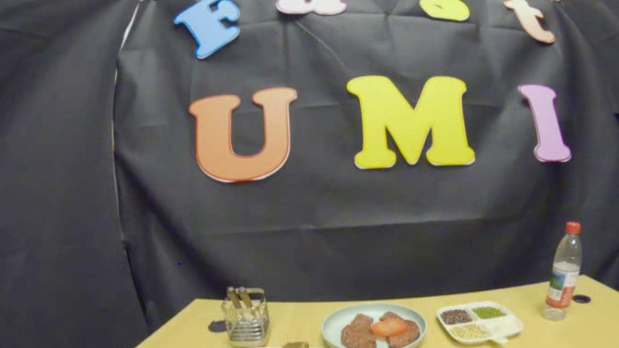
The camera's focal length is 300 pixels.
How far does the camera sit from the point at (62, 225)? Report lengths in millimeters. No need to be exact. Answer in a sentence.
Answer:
From the viewpoint of this photo, the point at (62, 225) is 565 mm away.
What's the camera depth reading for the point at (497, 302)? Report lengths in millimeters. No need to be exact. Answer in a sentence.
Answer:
The picture puts the point at (497, 302) at a depth of 549 mm.
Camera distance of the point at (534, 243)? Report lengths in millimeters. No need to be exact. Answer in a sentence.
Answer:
The depth at the point at (534, 243) is 745 mm.
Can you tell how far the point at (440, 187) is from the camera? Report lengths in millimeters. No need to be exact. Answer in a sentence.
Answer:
Along the camera's viewing axis, the point at (440, 187) is 797 mm out.
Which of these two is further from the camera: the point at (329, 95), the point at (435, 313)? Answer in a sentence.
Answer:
Looking at the point at (329, 95) and the point at (435, 313), the one further back is the point at (329, 95).
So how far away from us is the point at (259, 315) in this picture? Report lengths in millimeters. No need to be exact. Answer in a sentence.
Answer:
The camera is separated from the point at (259, 315) by 473 mm.
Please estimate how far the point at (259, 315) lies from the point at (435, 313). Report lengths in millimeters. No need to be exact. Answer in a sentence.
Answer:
The point at (435, 313) lies at a distance from the point at (259, 315) of about 382 mm.
